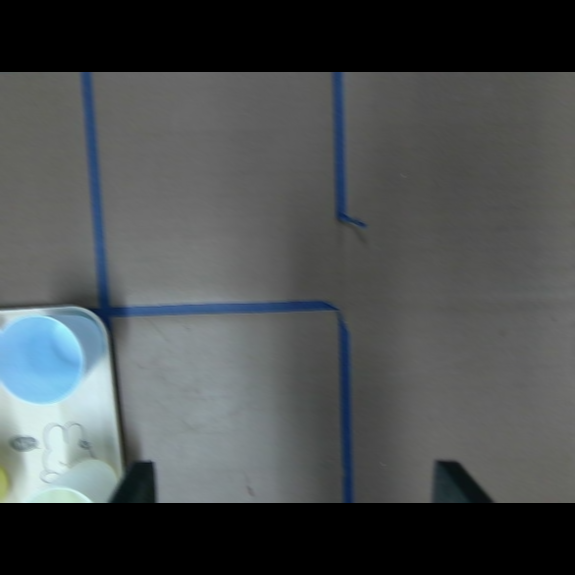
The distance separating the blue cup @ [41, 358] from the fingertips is thirty-six centimetres.
